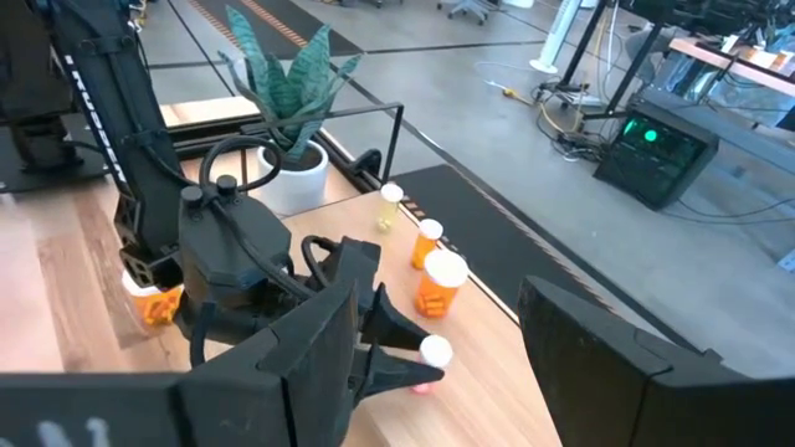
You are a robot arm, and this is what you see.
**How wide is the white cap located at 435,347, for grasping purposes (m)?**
0.028 metres.

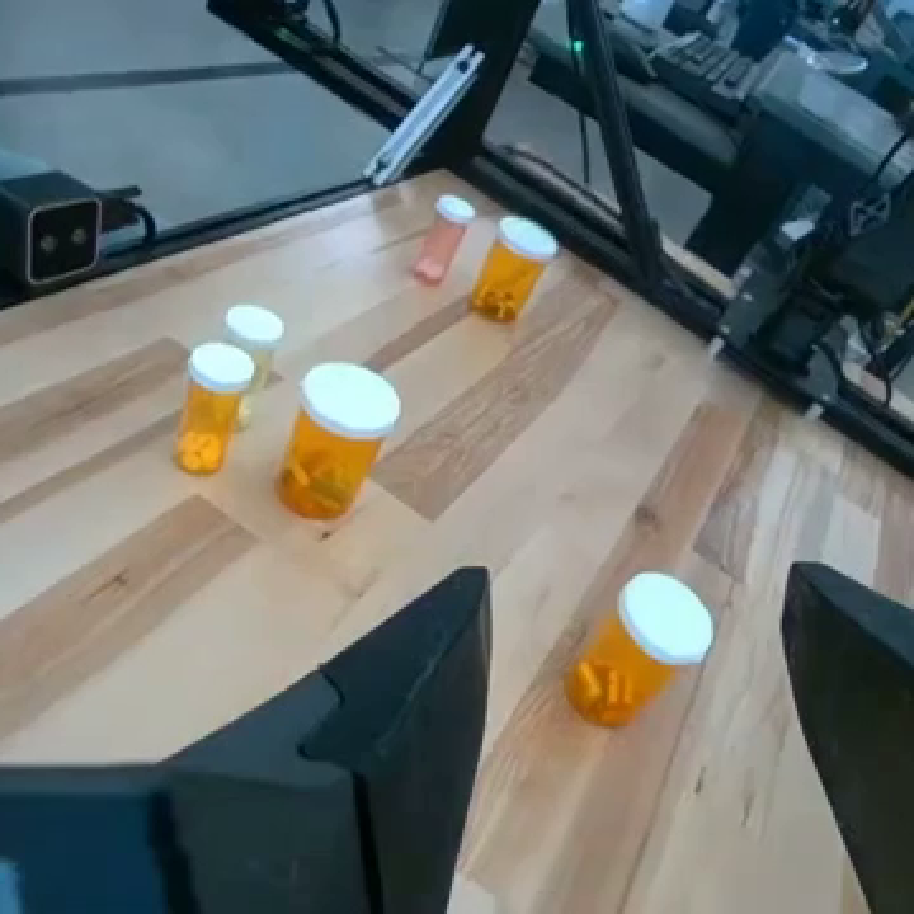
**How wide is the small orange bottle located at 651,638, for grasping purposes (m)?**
0.039 metres.

